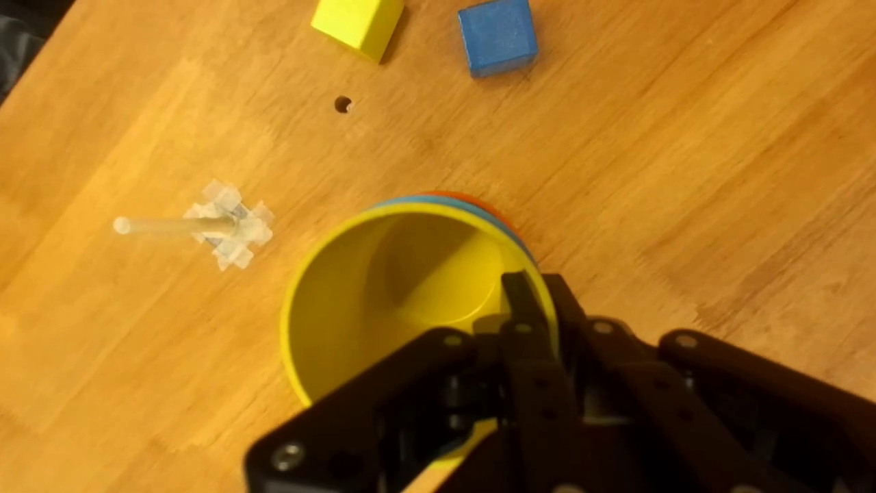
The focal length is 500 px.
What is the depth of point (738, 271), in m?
0.28
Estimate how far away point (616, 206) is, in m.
0.28
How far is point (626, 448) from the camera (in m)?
0.09
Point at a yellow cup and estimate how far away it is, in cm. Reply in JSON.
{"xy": [336, 309], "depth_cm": 18.4}
